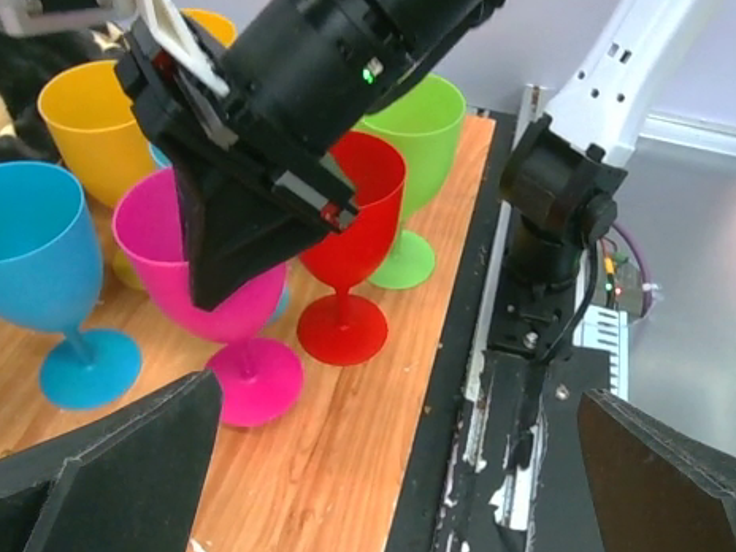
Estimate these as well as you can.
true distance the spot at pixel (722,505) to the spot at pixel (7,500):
9.0 centimetres
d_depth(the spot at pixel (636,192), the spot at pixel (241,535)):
25.1 centimetres
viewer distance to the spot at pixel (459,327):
53.4 centimetres
